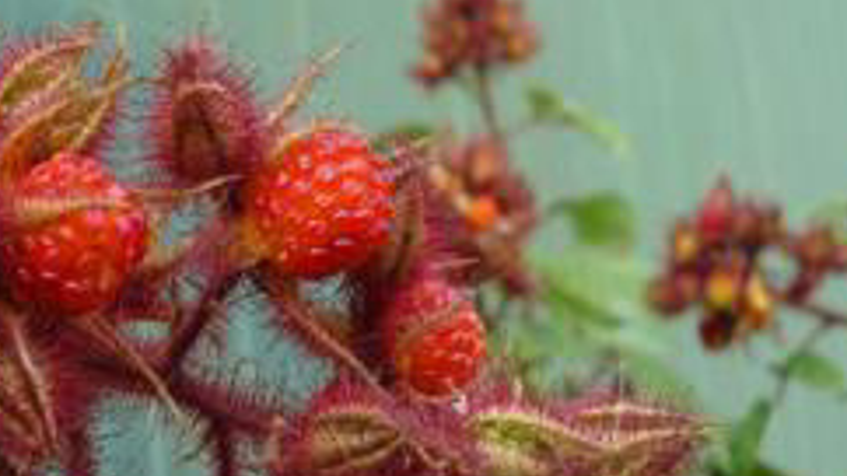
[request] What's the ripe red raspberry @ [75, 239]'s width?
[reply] 12 millimetres
